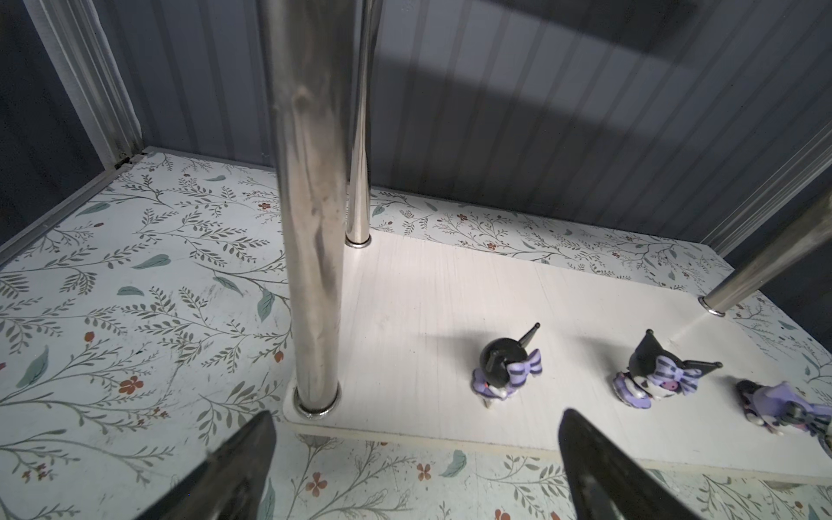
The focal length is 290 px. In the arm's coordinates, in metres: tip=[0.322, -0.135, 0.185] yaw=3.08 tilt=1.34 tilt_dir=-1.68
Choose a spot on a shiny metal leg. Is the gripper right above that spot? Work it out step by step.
Shiny metal leg: at (304, 27)
Going straight down, the gripper lands: below the picture
Gap right in the picture ≈ -0.043 m
Gap up in the picture ≈ 0.040 m
Picture right, in the arm's axes = (cos(yaw), sin(yaw)) = (cos(3.08), sin(3.08)) = (-0.998, 0.062)
Picture up, in the arm's axes = (-sin(yaw), cos(yaw)) = (-0.062, -0.998)
Move = gap right · picture right + gap up · picture up = -0.043 · (-0.998, 0.062) + 0.040 · (-0.062, -0.998) = (0.040, -0.043) m
New position = tip + move = (0.322, -0.135) + (0.040, -0.043) = (0.362, -0.178) m
Length of the move = √(0.040² + (-0.043)²) = 0.059 m
Lined up (within 0.02 m)? 0.059 ≥ 0.02, so no
